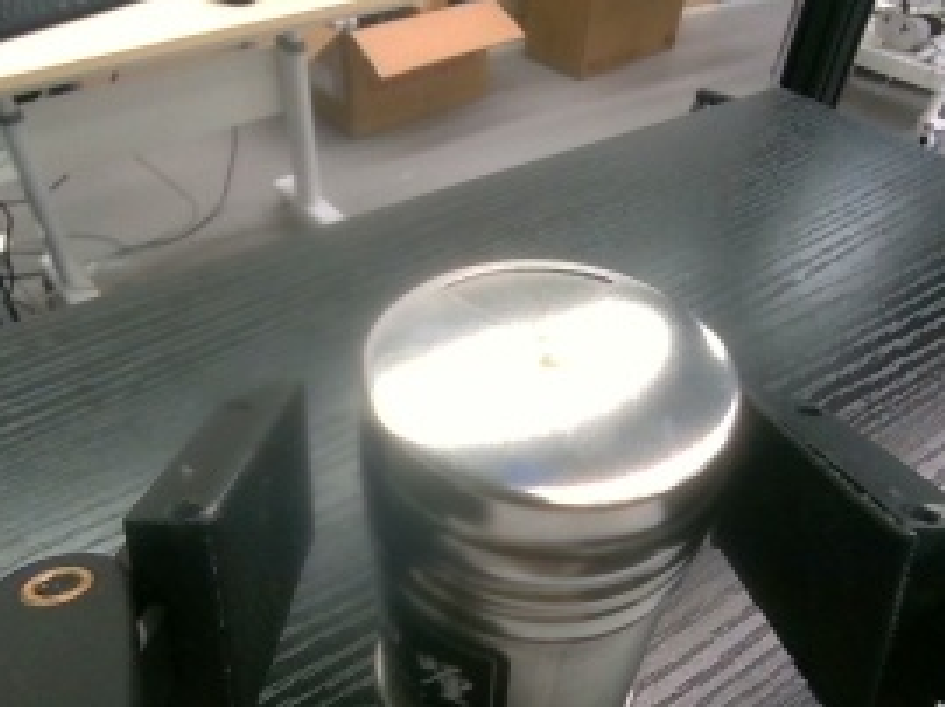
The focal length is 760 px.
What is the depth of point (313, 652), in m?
0.142
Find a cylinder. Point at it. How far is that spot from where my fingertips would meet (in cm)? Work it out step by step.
Where the fingertips would meet: pixel (506, 464), depth: about 11.4 cm
Cylinder: pixel (551, 386), depth: about 6.7 cm
Forward = object depth - fingertip depth = 6.7 - 11.4 = -4.7 cm
Right of the fingertips: about 0.0 cm
Down from the fingertips: about -1.0 cm
Straight-line distance = sqrt(forward^2 + right^2 + down^2) = sqrt((-4.7)^2 + 0.0^2 + (-1.0)^2) = 4.8 cm
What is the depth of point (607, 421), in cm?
6.4
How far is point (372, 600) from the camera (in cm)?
15.1
